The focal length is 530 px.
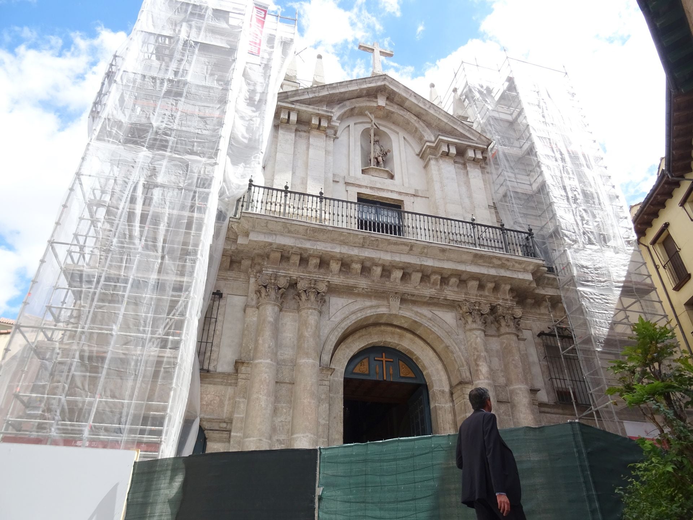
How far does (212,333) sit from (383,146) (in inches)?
323

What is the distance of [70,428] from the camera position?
697cm

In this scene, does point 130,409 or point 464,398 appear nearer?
point 130,409

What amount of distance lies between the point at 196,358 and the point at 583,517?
651 centimetres

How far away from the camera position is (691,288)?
548 inches

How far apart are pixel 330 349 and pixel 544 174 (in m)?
8.13

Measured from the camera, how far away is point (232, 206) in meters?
11.2

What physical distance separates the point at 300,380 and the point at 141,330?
312 centimetres

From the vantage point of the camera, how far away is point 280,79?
14.1 m

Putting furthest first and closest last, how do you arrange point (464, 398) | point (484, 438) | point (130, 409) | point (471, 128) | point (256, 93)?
point (471, 128), point (256, 93), point (464, 398), point (130, 409), point (484, 438)

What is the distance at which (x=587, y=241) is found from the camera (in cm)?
1352

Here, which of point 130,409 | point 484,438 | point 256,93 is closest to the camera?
point 484,438

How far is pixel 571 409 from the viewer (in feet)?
38.0

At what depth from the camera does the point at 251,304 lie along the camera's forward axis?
36.0ft

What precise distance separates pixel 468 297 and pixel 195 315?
20.3 ft

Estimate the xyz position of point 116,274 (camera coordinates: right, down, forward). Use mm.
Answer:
(-3686, 235, 8508)

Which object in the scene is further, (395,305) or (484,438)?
(395,305)

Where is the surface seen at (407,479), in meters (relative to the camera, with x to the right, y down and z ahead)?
(0.64, 2.28, 5.50)

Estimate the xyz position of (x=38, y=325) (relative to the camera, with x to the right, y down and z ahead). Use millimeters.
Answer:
(-4361, 934, 7516)

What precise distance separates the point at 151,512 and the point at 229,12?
41.4 feet

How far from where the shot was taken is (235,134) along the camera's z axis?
12289 millimetres

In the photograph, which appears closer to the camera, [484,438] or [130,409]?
[484,438]

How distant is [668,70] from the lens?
24.1 feet
